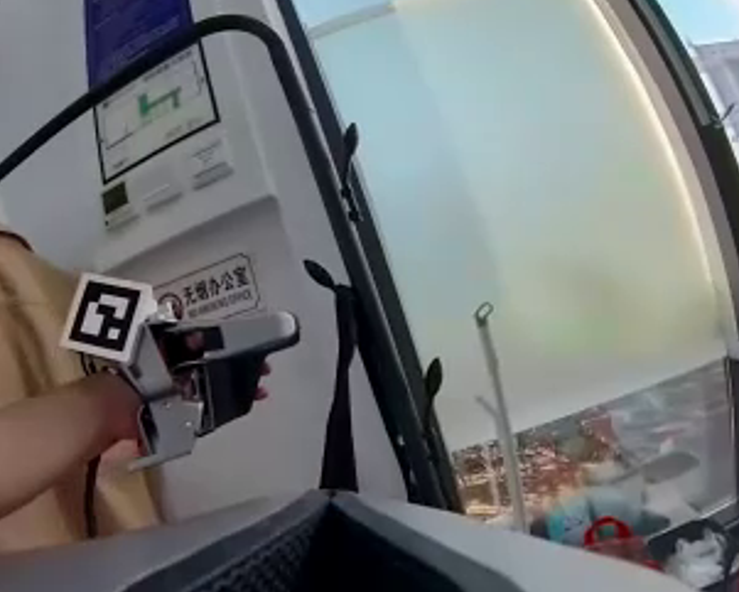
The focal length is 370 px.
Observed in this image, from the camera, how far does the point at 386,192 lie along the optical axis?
3.216 ft

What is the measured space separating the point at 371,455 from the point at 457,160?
2.497ft

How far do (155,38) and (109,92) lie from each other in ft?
1.024

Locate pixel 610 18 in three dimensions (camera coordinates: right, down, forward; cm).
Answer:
(72.1, -82.4, 86.7)

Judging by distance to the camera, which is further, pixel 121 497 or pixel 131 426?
pixel 121 497

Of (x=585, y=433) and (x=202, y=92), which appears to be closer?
(x=202, y=92)

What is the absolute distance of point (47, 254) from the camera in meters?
0.682

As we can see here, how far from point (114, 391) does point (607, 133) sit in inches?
47.38

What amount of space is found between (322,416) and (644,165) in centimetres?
105.5

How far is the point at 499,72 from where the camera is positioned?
0.940 meters

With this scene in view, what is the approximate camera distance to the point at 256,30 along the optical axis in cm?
42.7

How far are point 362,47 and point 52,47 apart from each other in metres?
0.886

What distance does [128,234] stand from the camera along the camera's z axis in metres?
0.657

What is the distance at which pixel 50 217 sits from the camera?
687mm

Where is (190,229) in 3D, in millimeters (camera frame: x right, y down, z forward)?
(-335, -128, 648)

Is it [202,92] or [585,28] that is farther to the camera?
[585,28]

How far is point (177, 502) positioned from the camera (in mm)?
678

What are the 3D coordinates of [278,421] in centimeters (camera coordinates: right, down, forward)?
(-16.8, 23.3, 65.4)

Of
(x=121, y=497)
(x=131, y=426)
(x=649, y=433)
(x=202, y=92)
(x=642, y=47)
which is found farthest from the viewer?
(x=649, y=433)

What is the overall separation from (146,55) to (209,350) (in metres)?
0.485

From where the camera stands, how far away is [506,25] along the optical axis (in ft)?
3.061

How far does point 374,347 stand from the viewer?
0.397 metres

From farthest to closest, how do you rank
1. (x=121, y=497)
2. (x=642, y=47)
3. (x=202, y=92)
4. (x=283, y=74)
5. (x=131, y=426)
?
(x=642, y=47), (x=202, y=92), (x=121, y=497), (x=283, y=74), (x=131, y=426)
